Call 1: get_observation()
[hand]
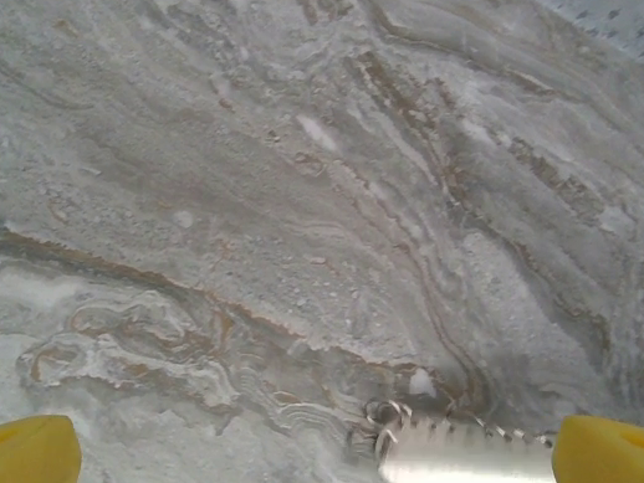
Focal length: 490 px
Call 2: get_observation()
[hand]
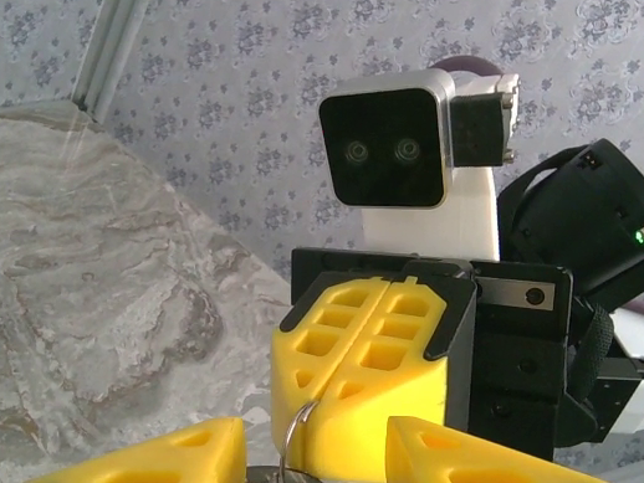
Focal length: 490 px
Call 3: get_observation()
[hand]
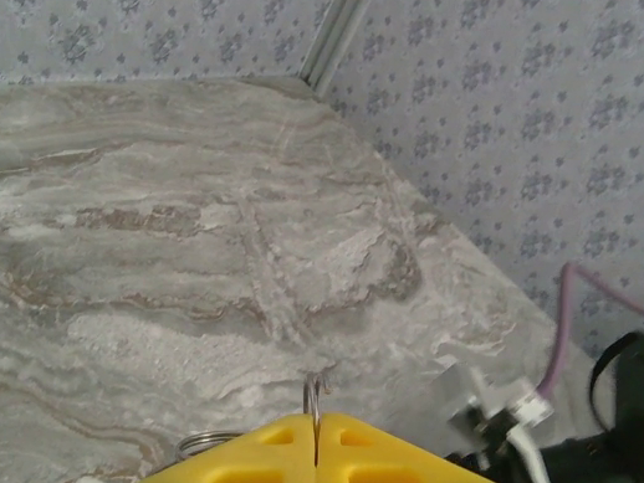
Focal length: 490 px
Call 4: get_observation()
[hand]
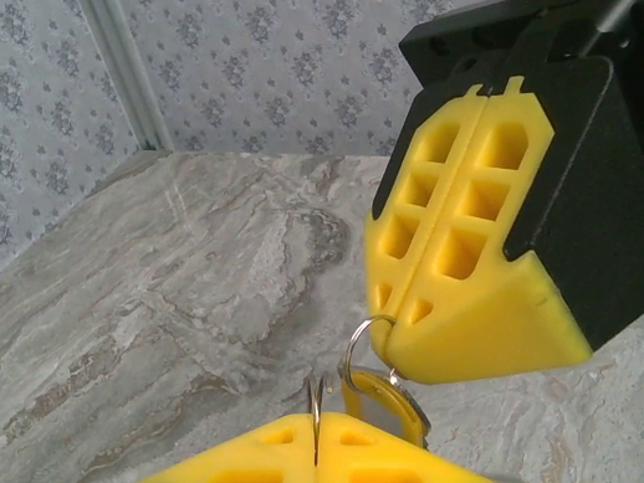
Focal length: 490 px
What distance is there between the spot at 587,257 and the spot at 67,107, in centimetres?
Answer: 77.0 cm.
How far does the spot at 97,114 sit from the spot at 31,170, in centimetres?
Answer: 15.3 cm.
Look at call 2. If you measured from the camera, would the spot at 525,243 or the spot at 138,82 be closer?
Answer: The spot at 525,243.
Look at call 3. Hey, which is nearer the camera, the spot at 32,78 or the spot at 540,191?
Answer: The spot at 32,78.
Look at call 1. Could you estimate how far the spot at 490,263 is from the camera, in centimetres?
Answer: 37.4 cm.
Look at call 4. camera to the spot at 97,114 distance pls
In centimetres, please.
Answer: 76.1 cm.
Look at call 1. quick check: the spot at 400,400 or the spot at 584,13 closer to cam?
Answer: The spot at 400,400.
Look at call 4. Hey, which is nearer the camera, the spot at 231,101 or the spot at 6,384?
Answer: The spot at 6,384.
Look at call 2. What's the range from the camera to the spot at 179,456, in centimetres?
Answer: 7.2 cm.
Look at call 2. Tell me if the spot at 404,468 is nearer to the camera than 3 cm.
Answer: No.
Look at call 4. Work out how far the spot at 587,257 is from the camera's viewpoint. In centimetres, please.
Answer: 9.4 cm.
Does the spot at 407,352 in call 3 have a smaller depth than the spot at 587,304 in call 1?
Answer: No.
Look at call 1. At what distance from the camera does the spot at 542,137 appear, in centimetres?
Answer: 45.7 cm.
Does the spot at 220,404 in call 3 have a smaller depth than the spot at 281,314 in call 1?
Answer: No.
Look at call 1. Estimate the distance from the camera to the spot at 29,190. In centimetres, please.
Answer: 23.8 cm.
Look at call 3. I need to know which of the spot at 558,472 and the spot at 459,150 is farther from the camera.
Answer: The spot at 459,150.
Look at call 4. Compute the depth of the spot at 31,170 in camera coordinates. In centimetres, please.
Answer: 65.6 cm.
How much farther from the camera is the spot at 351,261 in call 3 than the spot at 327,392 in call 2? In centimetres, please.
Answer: 44.8 cm.
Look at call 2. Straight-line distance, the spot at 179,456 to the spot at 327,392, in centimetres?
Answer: 4.9 cm.
